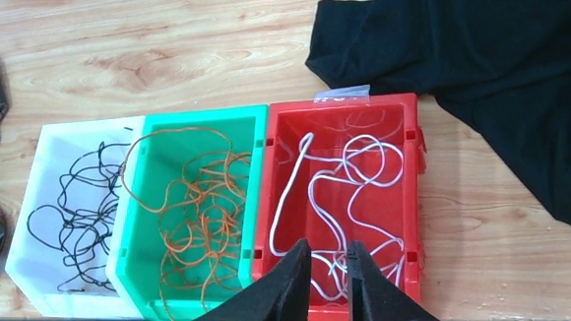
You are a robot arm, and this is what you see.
<question>How far should I advance the hand so its fingertips are level with the black garment at (564, 51) in centimetres? Number only.</question>
<answer>23.0</answer>
<question>Check whether the red plastic bin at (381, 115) lies right of the TCP. True or false?</question>
<answer>True</answer>
<question>Determine the left-right offset of the black garment at (564, 51) from the fingertips. Use centimetres. Number only. Use signs: + is right.</question>
<answer>18.1</answer>
<question>Is the gripper going to be short of the red plastic bin even after moving 10 centimetres in the direction it points? True or false?</question>
<answer>True</answer>
